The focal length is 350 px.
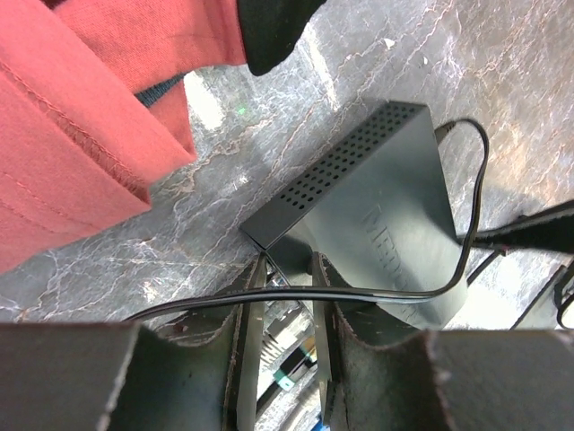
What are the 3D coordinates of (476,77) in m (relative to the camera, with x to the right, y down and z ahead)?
(0.112, -0.084, 0.211)

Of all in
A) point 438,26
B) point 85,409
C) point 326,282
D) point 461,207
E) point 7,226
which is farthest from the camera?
point 461,207

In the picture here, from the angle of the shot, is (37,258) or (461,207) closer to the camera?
(37,258)

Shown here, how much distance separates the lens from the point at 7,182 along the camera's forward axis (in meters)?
0.082

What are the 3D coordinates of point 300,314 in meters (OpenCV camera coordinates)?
(0.005, 0.051, 0.183)

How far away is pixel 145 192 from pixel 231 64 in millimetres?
50

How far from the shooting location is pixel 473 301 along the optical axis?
0.320 metres

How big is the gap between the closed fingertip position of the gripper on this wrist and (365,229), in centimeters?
4.1

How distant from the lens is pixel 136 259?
0.135 meters

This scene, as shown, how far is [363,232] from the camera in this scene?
0.165m

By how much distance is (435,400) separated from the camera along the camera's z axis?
1.31 inches

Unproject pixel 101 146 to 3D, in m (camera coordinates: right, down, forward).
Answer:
(-0.051, -0.019, 0.093)

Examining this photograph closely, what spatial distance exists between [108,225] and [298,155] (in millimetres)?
84

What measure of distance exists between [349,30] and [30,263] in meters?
0.152

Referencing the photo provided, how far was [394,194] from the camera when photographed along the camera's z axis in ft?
0.553

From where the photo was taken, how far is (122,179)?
0.331 ft

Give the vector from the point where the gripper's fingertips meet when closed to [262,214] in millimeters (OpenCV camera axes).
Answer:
(-11, -20, 4)

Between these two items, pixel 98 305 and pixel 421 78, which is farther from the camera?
pixel 421 78

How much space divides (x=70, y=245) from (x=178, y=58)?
7.3 cm

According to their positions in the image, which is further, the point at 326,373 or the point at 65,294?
the point at 65,294

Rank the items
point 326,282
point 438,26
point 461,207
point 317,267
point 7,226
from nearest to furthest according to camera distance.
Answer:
1. point 7,226
2. point 326,282
3. point 317,267
4. point 438,26
5. point 461,207

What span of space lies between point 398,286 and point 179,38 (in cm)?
16.1

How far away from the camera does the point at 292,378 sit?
19.9 cm

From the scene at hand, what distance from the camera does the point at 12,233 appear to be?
0.089 meters

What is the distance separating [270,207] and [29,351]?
4.88 inches

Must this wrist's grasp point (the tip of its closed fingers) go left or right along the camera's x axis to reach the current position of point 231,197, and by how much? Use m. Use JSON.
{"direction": "left", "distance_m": 0.024}

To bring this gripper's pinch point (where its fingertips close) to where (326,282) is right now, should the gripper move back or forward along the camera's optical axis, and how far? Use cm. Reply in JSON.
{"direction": "back", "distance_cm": 3.9}
